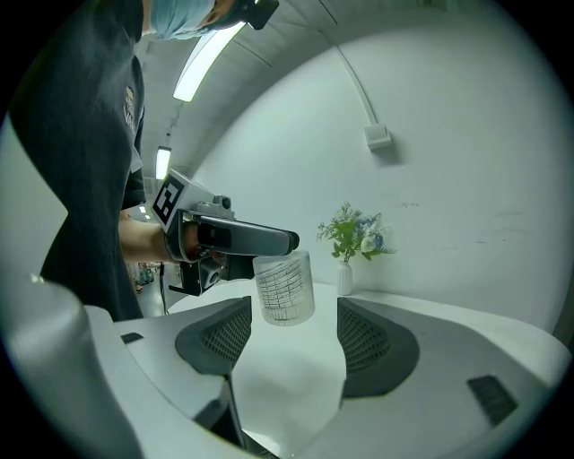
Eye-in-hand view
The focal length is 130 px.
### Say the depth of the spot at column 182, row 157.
232.4 cm

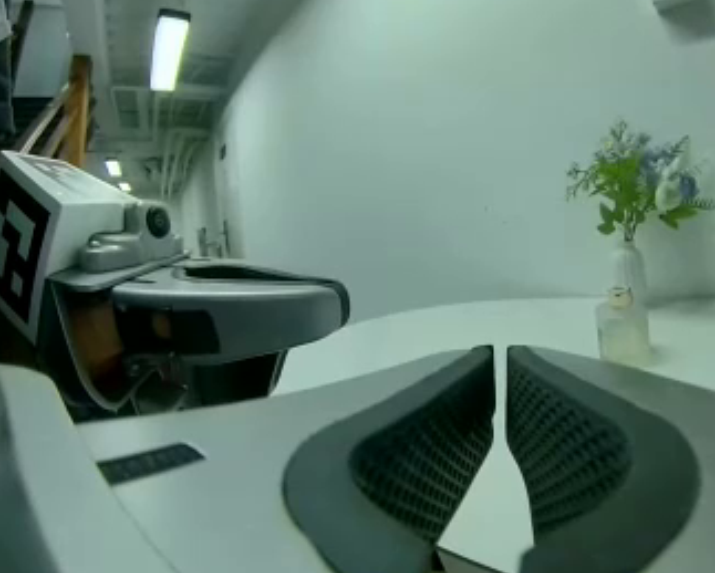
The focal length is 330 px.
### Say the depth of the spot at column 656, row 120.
38.7 cm

